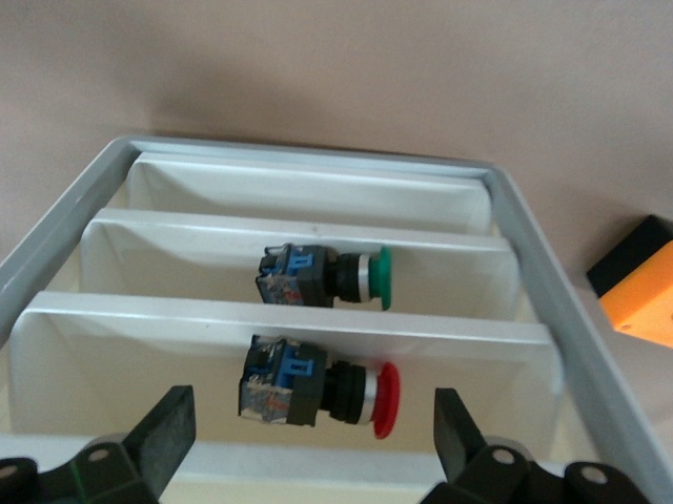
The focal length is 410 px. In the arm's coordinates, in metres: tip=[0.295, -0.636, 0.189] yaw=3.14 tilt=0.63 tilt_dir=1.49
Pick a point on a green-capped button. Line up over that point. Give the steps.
Green-capped button: pixel (322, 277)
Going straight down, the gripper lands at: (321, 329)
Error right in the image ≈ -0.003 m
Error up in the image ≈ -0.008 m (as if seen from straight overhead; perspective puts the point's pixel above the landing spot)
Image right, in the arm's axes = (cos(yaw), sin(yaw)) = (cos(3.14), sin(3.14)) = (-1.000, 0.002)
Image up, in the arm's axes = (-sin(yaw), cos(yaw)) = (-0.002, -1.000)
Move = error right × image right + error up × image up = -0.003 × (-1.000, 0.002) + (-0.008) × (-0.002, -1.000) = (0.003, 0.008) m
New position = tip + move = (0.295, -0.636) + (0.003, 0.008) = (0.298, -0.628) m
Length of the move = √(0.003² + 0.008²) = 0.009 m
Lined up already (within 0.02 m)? 0.009 < 0.02, so yes
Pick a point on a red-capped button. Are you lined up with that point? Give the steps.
Red-capped button: pixel (314, 381)
Going straight down, the gripper lands at: (321, 329)
Error right in the image ≈ -0.003 m
Error up in the image ≈ -0.019 m
Image right, in the arm's axes = (cos(yaw), sin(yaw)) = (cos(3.14), sin(3.14)) = (-1.000, 0.002)
Image up, in the arm's axes = (-sin(yaw), cos(yaw)) = (-0.002, -1.000)
Move = error right × image right + error up × image up = -0.003 × (-1.000, 0.002) + (-0.019) × (-0.002, -1.000) = (0.003, 0.019) m
New position = tip + move = (0.295, -0.636) + (0.003, 0.019) = (0.298, -0.617) m
Length of the move = √(0.003² + 0.019²) = 0.019 m
Lined up (within 0.02 m)? 0.019 < 0.02, so yes
